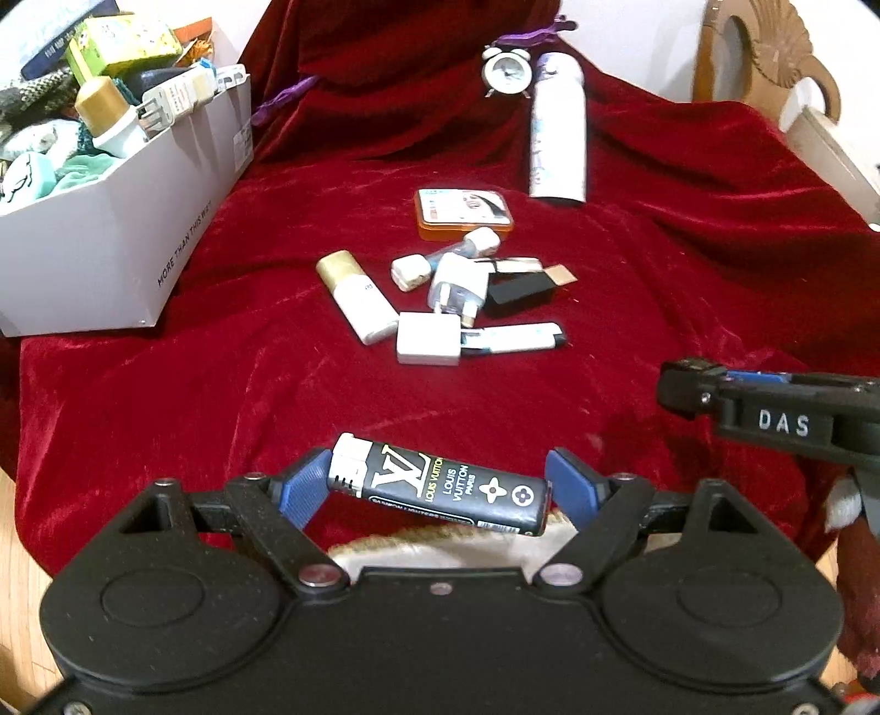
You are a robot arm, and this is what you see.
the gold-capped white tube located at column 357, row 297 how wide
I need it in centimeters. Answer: 3.0 cm
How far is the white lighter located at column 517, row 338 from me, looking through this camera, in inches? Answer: 11.3 in
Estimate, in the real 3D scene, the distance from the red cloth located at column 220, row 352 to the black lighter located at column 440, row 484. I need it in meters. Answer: 0.198 m
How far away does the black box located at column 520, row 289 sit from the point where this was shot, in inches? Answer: 12.0 in
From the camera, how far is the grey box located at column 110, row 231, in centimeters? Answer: 17.7 cm
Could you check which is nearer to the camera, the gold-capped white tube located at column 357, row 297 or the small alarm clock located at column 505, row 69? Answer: the gold-capped white tube
